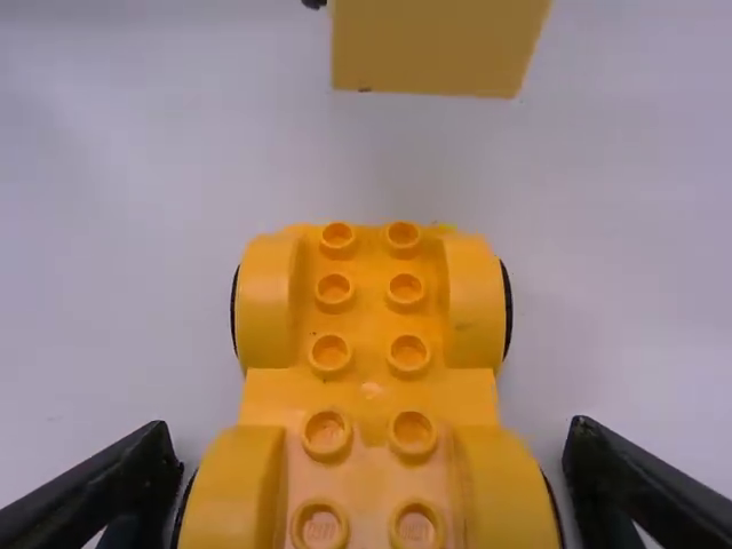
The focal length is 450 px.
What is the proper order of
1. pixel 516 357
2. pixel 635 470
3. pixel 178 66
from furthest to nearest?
pixel 178 66 > pixel 516 357 > pixel 635 470

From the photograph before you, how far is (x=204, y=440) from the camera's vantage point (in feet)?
0.346

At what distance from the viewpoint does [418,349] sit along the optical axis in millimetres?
95

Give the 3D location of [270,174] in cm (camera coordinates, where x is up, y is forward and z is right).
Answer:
(3.8, 16.3, -3.5)

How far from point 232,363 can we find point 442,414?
0.059 metres

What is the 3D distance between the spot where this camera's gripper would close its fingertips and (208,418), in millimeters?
42

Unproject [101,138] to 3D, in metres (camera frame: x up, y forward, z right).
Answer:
(0.057, 0.179, -0.107)

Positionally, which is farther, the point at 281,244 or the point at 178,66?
the point at 178,66

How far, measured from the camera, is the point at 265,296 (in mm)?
92

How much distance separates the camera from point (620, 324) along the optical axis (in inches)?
4.79

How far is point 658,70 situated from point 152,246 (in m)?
0.224

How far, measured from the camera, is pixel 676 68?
20.1cm

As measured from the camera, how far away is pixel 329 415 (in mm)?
85

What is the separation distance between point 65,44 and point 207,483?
25.7 cm

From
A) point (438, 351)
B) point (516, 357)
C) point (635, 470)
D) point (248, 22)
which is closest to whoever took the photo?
point (635, 470)

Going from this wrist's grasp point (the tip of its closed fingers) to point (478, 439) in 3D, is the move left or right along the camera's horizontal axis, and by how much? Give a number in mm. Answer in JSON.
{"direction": "right", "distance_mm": 19}

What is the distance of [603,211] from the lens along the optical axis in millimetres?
148

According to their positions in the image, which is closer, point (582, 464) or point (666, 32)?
point (582, 464)

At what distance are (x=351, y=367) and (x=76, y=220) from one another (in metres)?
0.119

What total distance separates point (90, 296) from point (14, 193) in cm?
6.5

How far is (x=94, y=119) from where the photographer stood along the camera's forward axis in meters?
0.188

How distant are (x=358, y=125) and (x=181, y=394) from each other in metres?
0.121

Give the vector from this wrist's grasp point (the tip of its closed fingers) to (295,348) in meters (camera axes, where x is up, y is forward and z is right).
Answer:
(0.020, 0.000, -0.016)

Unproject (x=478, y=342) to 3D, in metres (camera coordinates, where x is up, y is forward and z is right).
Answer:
(-0.013, 0.092, 0.023)

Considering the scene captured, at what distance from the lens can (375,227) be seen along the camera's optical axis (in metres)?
0.116

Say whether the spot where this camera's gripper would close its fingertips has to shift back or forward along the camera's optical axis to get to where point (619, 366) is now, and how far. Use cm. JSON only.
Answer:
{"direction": "forward", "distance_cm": 1.9}
